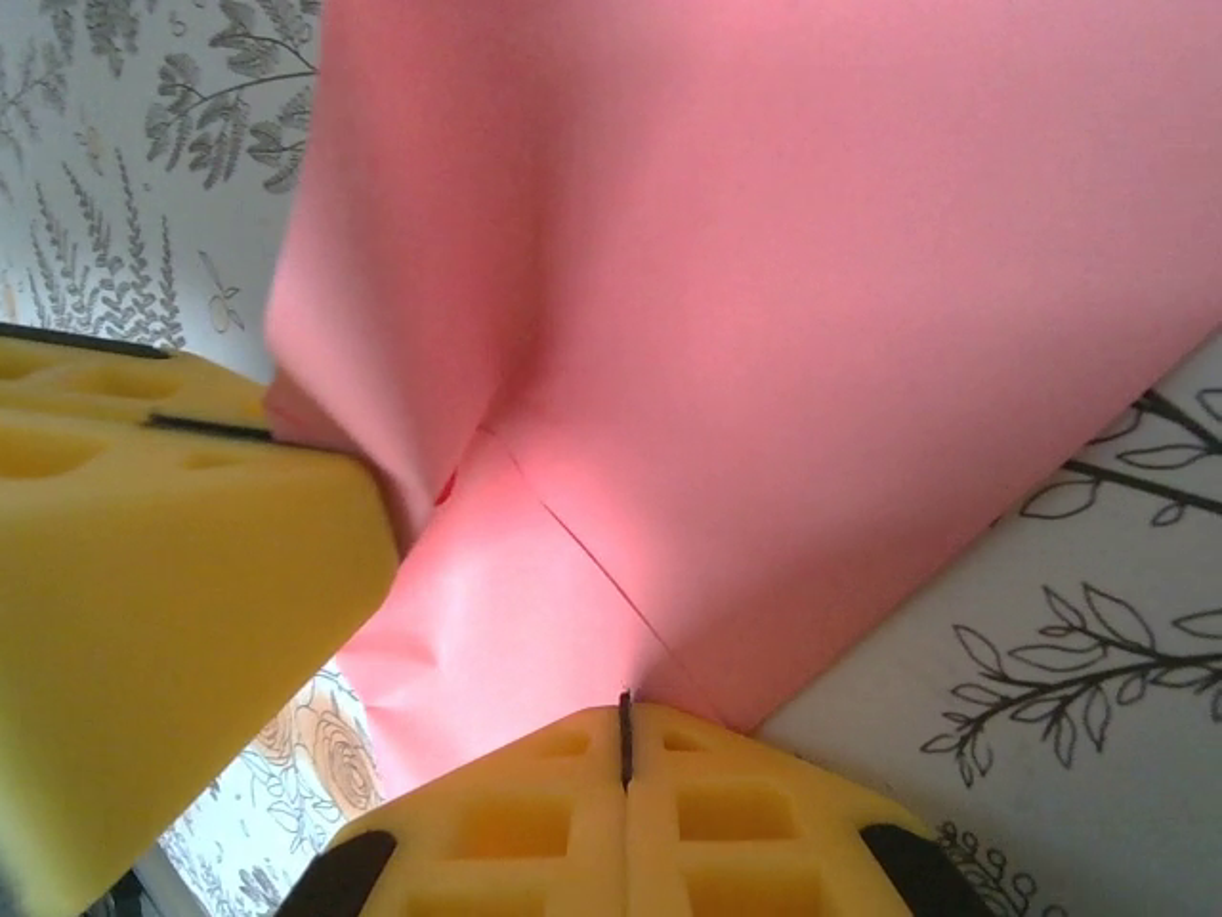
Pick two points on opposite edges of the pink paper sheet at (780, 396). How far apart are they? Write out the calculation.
Actual size ~ 7.3 cm
Edges: (270, 396), (1133, 396)
Size in the image = 1133 - 270 = 863 px
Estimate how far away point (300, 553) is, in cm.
6.8
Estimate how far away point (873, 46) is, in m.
0.06
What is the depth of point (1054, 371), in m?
0.06
